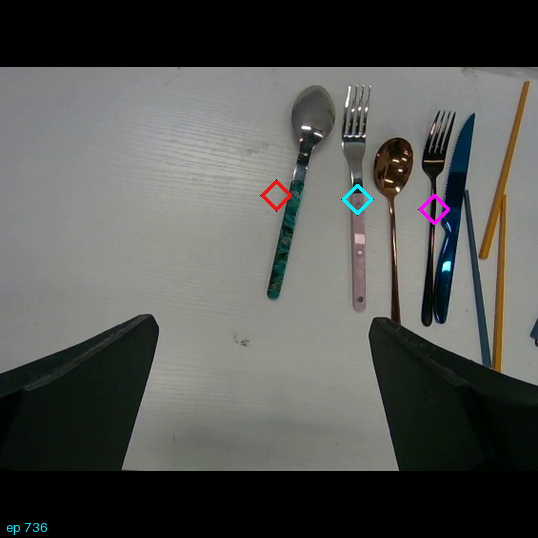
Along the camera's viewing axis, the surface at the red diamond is 36.4 cm out.
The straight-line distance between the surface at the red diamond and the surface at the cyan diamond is 7.9 cm.
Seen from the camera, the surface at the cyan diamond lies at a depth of 36.4 cm.
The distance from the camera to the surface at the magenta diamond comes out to 37.3 cm.
